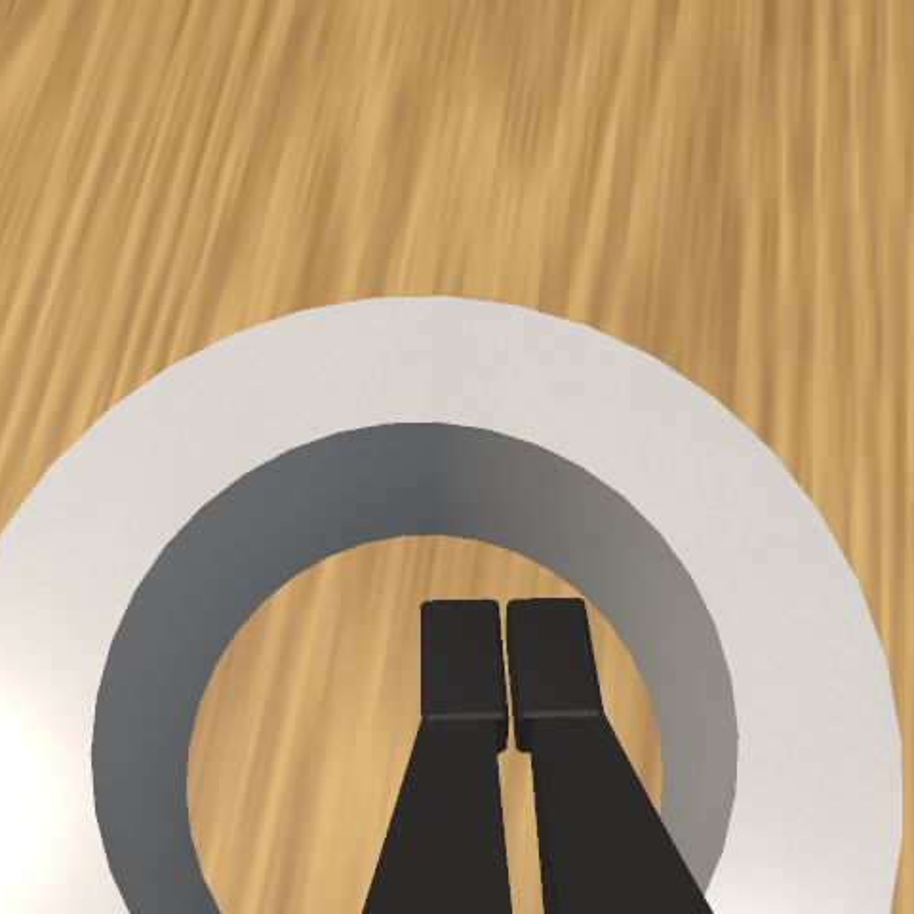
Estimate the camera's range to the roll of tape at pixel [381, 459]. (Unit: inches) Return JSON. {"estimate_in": 5.9}
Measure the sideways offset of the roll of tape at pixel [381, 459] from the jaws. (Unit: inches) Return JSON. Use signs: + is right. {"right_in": -0.6}
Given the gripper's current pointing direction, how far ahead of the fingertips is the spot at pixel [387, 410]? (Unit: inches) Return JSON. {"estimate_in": 0.7}
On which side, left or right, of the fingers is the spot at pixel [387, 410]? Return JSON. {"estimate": "left"}
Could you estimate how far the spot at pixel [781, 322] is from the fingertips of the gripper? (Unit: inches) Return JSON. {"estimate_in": 3.7}
